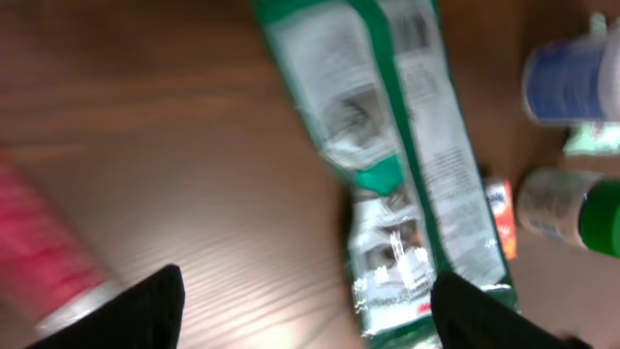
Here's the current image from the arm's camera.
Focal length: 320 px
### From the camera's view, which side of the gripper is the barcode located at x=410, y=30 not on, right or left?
left

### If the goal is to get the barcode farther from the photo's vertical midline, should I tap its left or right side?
left

